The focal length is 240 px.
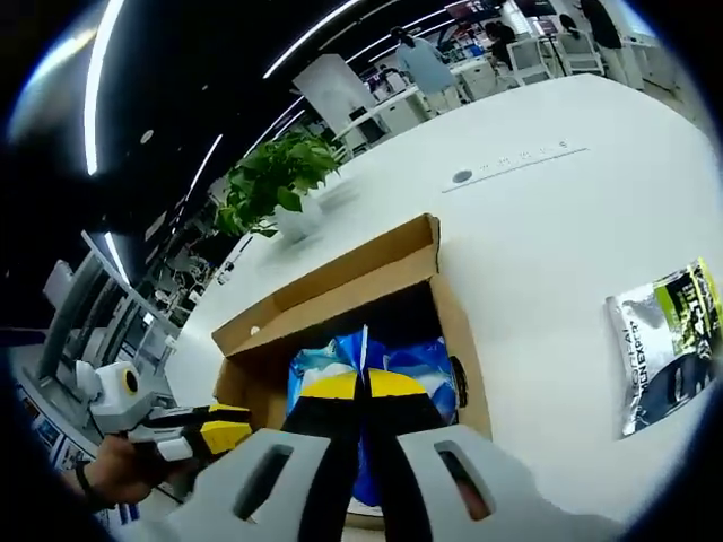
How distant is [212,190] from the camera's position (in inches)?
201.53

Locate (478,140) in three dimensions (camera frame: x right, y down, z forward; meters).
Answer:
(0.262, -0.286, 0.440)

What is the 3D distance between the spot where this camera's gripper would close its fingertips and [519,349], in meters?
0.126

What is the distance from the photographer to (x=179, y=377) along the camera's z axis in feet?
2.170

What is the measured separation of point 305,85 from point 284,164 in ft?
18.267

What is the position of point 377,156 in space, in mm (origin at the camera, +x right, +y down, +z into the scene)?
(55, -400, 799)

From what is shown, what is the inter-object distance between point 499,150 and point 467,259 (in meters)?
0.277

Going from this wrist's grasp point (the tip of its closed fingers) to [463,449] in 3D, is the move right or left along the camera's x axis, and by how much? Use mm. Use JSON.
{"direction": "right", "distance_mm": 17}

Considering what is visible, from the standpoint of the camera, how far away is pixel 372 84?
4455 mm

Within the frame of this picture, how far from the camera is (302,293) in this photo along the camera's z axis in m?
0.380

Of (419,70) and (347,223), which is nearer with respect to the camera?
(347,223)

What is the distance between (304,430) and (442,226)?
1.054ft

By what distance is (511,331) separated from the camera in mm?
176

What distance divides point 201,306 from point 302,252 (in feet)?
3.172

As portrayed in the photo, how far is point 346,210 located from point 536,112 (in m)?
0.574

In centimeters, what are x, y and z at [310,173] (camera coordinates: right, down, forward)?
(-13.7, -24.3, 57.7)

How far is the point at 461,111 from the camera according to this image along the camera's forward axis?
65.9 cm

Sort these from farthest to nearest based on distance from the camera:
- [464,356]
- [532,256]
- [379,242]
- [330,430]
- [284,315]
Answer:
[284,315] > [379,242] > [532,256] > [464,356] > [330,430]

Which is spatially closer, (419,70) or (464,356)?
(464,356)

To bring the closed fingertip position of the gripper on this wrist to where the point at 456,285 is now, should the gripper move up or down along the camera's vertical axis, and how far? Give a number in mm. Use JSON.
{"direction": "up", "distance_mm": 35}

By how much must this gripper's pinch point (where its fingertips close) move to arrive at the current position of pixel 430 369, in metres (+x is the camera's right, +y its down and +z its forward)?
(0.036, 0.016, 0.022)

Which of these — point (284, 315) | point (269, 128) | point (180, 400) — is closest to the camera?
point (284, 315)

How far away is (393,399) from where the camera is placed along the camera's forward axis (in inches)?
3.25

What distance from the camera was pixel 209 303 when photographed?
100.6 centimetres

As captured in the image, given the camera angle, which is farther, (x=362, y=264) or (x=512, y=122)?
(x=512, y=122)

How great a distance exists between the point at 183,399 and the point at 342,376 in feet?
2.564

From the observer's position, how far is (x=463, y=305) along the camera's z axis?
227 millimetres
